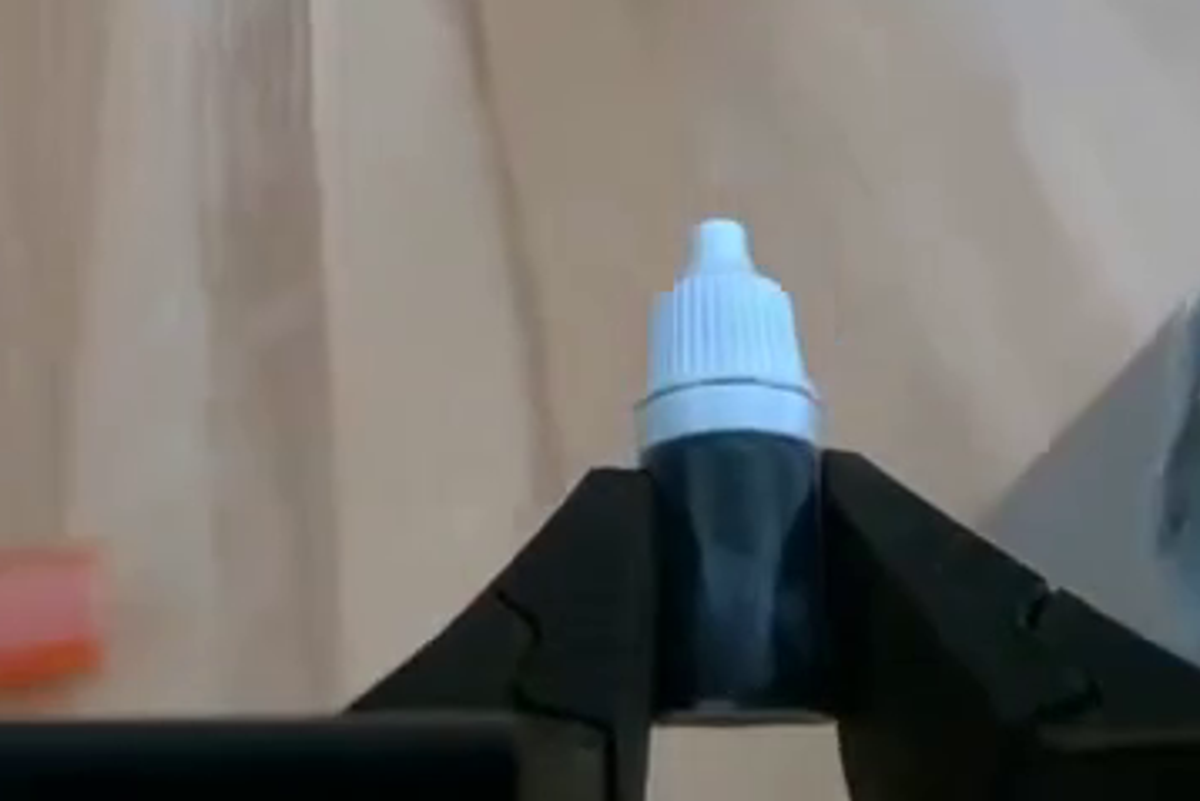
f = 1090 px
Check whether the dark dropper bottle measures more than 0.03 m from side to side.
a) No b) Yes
a
